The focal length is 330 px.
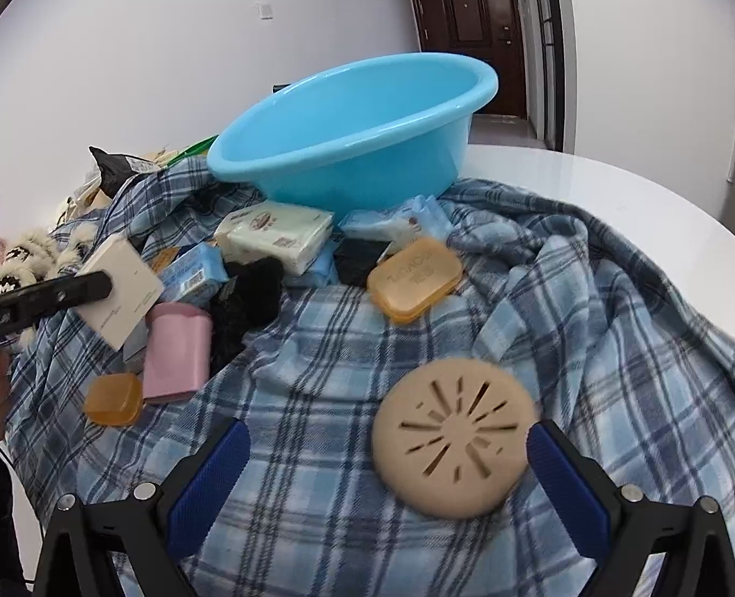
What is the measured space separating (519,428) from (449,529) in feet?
0.185

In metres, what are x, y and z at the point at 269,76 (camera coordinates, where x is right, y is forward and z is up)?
(-0.432, 1.153, 0.973)

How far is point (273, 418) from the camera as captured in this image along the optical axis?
0.598 feet

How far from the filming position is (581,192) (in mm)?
326

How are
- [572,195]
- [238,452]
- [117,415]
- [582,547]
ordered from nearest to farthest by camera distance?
[582,547], [238,452], [117,415], [572,195]

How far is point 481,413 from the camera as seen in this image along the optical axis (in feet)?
0.463

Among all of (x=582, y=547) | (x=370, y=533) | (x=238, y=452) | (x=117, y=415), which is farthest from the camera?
(x=117, y=415)

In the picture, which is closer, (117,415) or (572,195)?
(117,415)

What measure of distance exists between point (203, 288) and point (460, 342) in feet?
0.609

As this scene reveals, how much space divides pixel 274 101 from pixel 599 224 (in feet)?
1.328

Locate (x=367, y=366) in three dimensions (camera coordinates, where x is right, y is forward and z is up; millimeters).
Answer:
(0, 196, -41)

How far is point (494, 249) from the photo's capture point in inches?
8.29

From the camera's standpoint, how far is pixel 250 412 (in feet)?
0.618

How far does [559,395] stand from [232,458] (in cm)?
14.1

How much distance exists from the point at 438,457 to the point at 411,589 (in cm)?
6.4

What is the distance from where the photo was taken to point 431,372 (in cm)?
16.1

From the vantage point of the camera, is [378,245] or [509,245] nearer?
[509,245]

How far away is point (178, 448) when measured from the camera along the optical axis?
0.551 feet

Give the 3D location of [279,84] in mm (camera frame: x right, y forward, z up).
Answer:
(-404, 1216, 966)

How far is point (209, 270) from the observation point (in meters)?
0.229

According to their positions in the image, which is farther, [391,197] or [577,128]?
[577,128]

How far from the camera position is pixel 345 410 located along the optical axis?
177 millimetres

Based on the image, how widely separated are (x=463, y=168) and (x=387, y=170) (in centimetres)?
20.9
